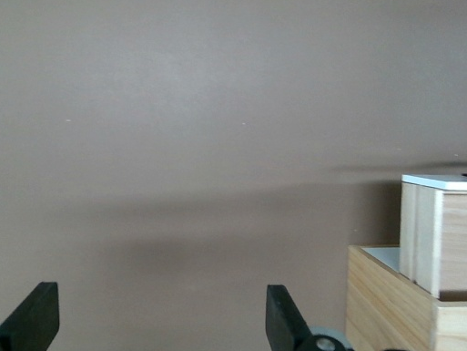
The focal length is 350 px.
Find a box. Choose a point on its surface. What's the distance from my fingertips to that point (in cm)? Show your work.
Where the fingertips would meet: pixel (163, 291), depth ≈ 16.4 cm
Box: pixel (436, 236), depth ≈ 40.9 cm
Forward = object depth − fingertip depth = 40.9 − 16.4 = 24.5 cm
Right of the fingertips ≈ 30.4 cm
Down from the fingertips ≈ 3.0 cm
Total distance = √(forward² + right² + down²) = √(24.5² + 30.4² + 3.0²) = 39.2 cm
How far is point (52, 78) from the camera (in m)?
0.547
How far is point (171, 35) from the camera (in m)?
0.544
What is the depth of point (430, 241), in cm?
41.6
